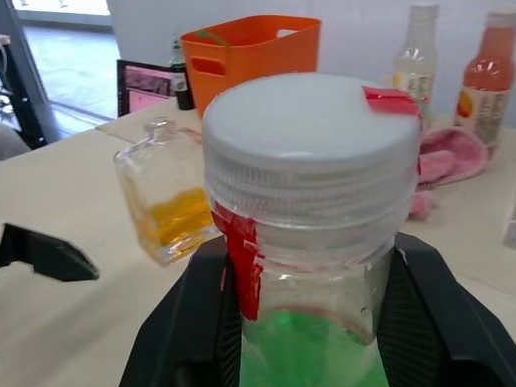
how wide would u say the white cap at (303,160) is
The breadth of the white cap at (303,160) is about 0.036 m.
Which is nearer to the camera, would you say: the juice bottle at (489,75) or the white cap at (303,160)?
Between the juice bottle at (489,75) and the white cap at (303,160), the one that comes first in depth is the white cap.
